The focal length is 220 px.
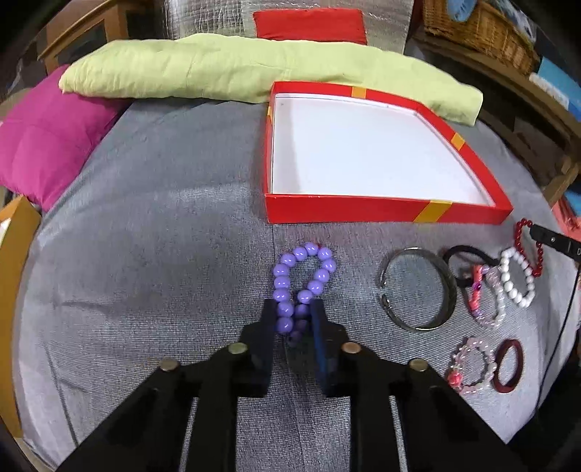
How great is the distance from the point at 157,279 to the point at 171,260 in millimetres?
18

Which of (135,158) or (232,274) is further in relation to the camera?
(135,158)

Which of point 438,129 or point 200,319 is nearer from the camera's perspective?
point 200,319

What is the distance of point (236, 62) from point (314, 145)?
0.199m

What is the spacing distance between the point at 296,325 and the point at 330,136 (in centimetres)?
20.8

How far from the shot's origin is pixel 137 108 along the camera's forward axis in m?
0.276

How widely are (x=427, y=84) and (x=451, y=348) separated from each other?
475mm

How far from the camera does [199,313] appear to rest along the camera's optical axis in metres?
0.127

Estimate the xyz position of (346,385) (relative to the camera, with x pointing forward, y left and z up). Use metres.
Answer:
(0.066, -0.020, -0.047)

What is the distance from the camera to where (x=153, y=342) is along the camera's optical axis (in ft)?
0.374

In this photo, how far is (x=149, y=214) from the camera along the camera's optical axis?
0.170 metres

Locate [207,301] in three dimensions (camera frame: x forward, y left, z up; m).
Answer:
(0.132, 0.052, -0.033)

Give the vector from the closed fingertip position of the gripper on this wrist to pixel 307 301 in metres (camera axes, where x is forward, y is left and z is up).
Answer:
(-0.005, -0.010, 0.005)

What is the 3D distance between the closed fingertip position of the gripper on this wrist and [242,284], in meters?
0.034

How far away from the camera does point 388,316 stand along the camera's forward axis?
0.421 ft

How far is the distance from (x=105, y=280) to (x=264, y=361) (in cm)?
15.4

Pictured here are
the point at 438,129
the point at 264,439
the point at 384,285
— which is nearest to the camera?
the point at 264,439

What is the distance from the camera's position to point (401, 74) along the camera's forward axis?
303mm

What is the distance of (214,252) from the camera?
152mm

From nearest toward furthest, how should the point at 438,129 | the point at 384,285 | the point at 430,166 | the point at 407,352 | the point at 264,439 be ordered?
1. the point at 264,439
2. the point at 407,352
3. the point at 384,285
4. the point at 430,166
5. the point at 438,129

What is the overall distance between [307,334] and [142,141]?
1.048ft

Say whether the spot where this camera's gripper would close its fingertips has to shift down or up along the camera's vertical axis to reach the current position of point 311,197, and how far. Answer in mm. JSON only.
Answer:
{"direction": "up", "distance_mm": 69}

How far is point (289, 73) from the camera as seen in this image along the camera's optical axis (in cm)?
26.8

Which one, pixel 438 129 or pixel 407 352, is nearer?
pixel 407 352

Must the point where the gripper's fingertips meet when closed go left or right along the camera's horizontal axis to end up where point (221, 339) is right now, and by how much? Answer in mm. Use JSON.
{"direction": "left", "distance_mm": 40}

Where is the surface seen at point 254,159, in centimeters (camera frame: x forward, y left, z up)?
(21.0, 3.6, 9.0)

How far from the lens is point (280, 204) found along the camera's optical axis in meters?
0.149
